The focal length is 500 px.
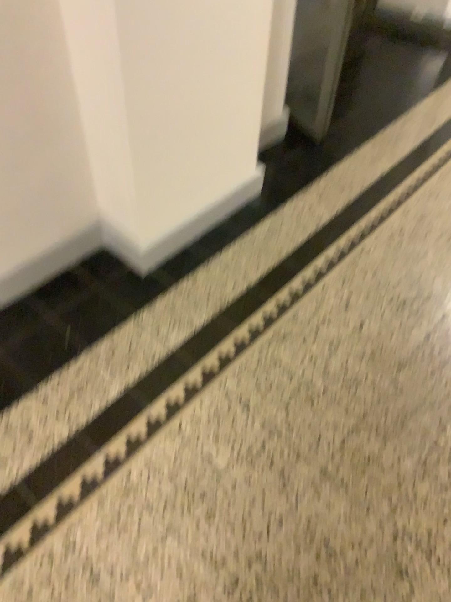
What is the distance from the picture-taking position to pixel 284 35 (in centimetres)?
220

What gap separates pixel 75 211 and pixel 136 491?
1.00 m

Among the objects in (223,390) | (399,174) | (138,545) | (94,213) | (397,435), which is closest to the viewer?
(138,545)

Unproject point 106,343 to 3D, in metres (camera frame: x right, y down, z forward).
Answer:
(-0.41, 0.17, 1.73)

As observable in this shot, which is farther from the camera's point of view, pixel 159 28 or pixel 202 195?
pixel 202 195

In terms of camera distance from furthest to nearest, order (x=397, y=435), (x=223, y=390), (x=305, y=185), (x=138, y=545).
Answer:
(x=305, y=185) > (x=223, y=390) > (x=397, y=435) > (x=138, y=545)

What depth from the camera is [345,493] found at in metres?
1.35

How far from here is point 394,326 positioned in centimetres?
173

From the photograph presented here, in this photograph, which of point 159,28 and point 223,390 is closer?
point 159,28

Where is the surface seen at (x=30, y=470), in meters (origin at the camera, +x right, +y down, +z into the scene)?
(-0.54, 0.49, 1.39)

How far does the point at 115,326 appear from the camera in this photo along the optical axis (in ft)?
5.74

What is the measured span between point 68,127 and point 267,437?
1155mm

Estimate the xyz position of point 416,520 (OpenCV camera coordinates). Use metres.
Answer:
(0.51, 0.60, 1.32)

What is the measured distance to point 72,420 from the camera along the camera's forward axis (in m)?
1.50

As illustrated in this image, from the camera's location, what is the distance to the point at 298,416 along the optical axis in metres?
1.54

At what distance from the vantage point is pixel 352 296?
186 centimetres

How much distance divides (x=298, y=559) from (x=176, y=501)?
1.20ft

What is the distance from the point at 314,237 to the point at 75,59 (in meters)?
1.08

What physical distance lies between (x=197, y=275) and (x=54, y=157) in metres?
0.67

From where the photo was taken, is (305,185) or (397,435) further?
(305,185)

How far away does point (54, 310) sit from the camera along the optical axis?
69.4 inches

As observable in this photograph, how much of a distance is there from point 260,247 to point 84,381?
0.94m

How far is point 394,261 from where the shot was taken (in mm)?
1971
